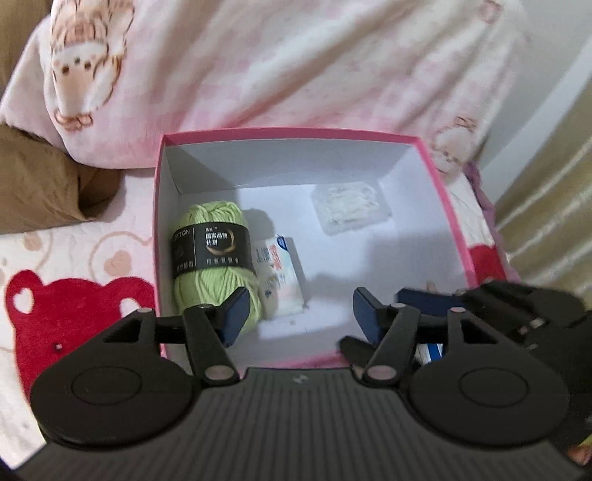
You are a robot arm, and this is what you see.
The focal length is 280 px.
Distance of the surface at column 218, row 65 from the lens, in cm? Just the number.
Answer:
21.8
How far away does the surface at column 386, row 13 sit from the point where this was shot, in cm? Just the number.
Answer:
20.7
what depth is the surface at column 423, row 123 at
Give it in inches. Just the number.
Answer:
12.5
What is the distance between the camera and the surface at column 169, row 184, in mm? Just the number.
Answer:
251
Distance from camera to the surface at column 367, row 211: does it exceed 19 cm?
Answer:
yes
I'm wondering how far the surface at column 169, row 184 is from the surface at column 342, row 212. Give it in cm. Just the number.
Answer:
19.8
